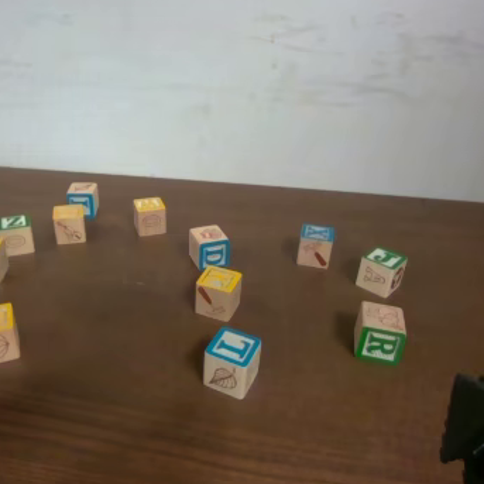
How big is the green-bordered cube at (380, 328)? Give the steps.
Actual size ≈ 4.2 cm
Opposite edges: (375, 360), (385, 305)
Apparent size = √((385 - 375)² + (360 - 305)²) = 56 px
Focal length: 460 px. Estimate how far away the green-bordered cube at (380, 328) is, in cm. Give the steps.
Distance from the camera = focal length · actual size / apparent size = 460 · 4.2 / 56 = 34.5 cm
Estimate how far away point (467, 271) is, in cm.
44.9
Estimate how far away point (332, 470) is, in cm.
26.4
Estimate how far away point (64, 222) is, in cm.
47.1
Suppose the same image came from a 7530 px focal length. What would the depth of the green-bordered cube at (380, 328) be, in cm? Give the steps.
Distance from the camera = focal length · actual size / apparent size = 7530 · 4.2 / 56 = 564.8 cm
